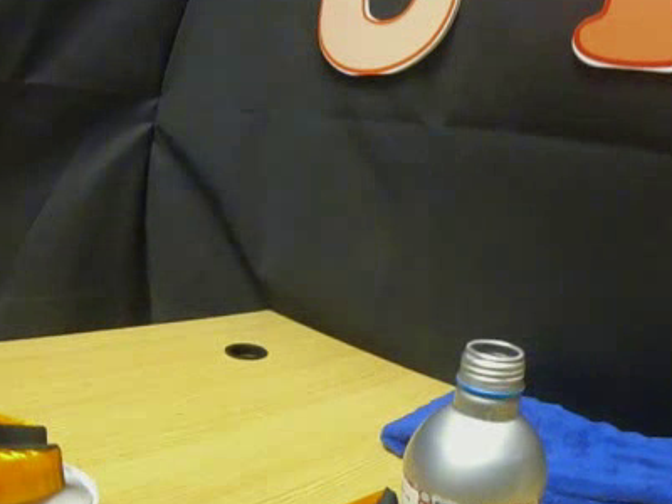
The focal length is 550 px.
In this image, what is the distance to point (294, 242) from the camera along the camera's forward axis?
67.4cm

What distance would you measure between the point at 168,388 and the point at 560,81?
477mm

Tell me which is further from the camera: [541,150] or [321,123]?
[321,123]

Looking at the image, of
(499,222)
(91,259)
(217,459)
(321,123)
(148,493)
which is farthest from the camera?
(91,259)

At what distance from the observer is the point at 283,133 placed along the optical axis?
0.663m

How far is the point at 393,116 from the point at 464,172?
112mm

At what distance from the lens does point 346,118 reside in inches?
23.06

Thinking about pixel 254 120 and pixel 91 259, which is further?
pixel 91 259

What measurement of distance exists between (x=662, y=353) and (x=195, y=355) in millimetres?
482

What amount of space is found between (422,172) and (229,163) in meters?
0.327

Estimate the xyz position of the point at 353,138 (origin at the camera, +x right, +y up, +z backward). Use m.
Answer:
(0.014, 0.139, -0.581)

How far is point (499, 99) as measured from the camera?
17.31 inches

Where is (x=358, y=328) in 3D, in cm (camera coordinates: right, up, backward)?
(2.4, -10.0, -62.4)

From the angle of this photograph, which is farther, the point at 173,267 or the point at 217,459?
the point at 173,267

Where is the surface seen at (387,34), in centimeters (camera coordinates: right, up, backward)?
(3.8, 26.1, -53.4)

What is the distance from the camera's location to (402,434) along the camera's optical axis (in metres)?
0.406

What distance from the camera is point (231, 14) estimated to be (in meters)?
0.748

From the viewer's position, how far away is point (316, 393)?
0.512 meters

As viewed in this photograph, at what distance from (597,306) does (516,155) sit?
6.42 inches

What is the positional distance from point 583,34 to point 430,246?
0.269 m

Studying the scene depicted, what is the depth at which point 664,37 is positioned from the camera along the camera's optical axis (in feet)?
1.029

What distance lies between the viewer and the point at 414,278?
21.55 inches

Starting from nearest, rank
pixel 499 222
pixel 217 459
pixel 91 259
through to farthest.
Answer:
pixel 217 459 < pixel 499 222 < pixel 91 259
